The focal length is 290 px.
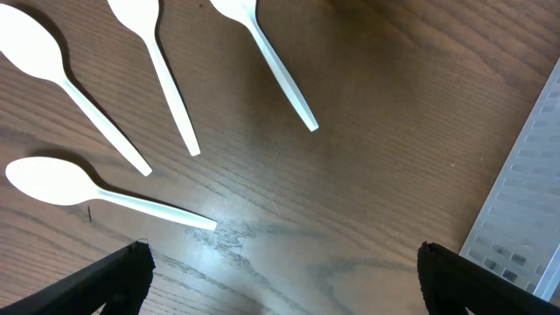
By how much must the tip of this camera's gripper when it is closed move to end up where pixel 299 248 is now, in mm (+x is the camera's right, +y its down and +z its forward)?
(17, 47, 157)

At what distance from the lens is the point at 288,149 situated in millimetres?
244

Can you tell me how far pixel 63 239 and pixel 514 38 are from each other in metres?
0.43

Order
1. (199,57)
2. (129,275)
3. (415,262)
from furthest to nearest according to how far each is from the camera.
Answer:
1. (415,262)
2. (199,57)
3. (129,275)

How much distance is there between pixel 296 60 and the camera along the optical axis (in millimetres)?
238

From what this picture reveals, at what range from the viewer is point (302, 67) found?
239 millimetres

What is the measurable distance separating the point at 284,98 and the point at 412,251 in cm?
17.9

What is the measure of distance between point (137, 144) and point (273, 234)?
0.14m

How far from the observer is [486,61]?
24.3 cm

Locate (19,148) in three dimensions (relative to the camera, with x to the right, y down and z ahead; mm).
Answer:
(-221, -8, 237)

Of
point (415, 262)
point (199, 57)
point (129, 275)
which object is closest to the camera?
point (129, 275)

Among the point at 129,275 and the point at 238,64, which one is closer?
the point at 129,275

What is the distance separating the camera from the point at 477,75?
24.4 centimetres

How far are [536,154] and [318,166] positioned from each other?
6.98 inches

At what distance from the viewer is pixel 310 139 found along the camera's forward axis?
0.801ft

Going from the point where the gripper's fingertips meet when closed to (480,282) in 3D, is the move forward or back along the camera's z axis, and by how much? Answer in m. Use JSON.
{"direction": "back", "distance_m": 0.030}

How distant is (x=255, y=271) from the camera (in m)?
0.25

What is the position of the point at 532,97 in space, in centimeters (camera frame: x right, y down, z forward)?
(22.0, -5.3, 24.7)

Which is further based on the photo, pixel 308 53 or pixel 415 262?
pixel 415 262

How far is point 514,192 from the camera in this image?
0.23 metres

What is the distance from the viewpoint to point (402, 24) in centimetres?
23.8

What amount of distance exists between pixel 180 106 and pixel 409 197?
0.21 meters

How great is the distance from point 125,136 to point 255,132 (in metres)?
0.11

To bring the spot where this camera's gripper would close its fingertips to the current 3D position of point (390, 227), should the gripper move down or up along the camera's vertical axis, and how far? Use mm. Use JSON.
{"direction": "down", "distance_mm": 29}

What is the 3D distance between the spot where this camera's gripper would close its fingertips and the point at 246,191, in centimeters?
15.4

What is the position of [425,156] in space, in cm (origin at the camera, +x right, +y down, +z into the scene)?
(12.6, -0.2, 24.9)
